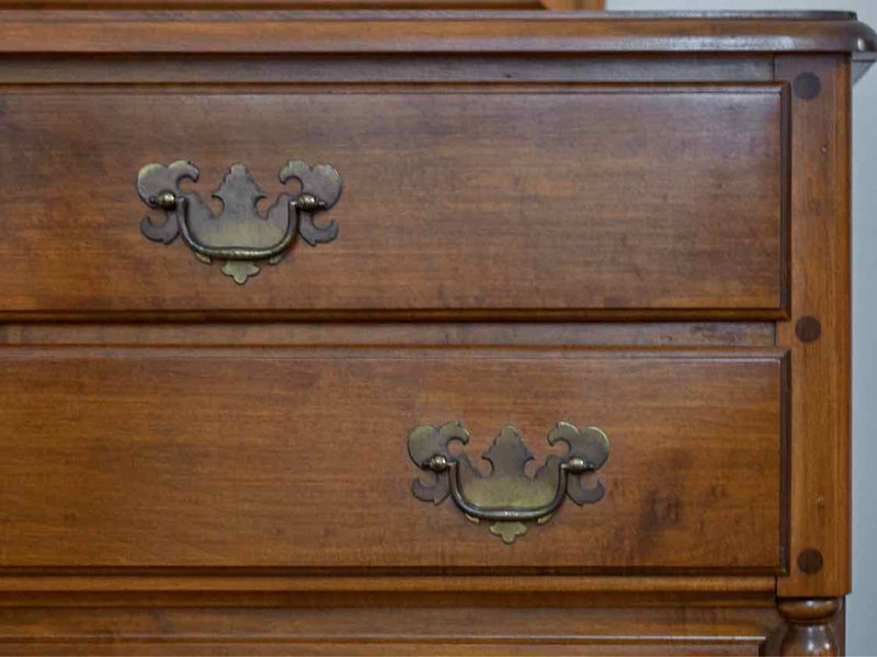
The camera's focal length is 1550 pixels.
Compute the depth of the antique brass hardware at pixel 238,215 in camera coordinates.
It's about 887 millimetres away.

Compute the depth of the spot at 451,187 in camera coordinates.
It's about 882 millimetres away.

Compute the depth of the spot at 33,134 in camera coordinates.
It's about 883 millimetres away.

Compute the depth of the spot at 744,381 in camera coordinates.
It's about 878 millimetres away.

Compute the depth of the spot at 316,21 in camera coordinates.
It's about 879 millimetres away.

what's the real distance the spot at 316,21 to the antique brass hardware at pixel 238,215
It's about 119 millimetres.

